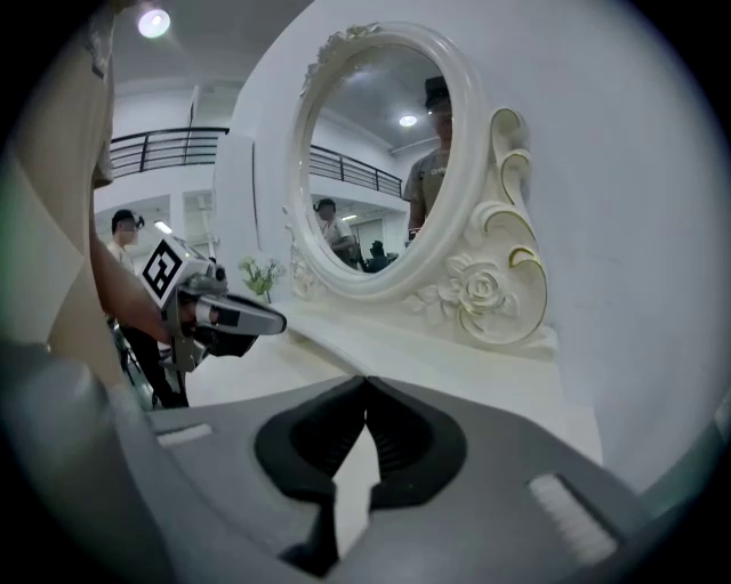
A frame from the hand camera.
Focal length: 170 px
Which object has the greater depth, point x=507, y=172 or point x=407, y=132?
Point x=407, y=132.
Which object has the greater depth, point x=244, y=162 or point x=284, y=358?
Point x=244, y=162.
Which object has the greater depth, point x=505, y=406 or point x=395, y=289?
Point x=395, y=289.
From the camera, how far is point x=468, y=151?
168 millimeters.
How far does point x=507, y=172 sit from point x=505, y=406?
Straight line: 265 millimeters.
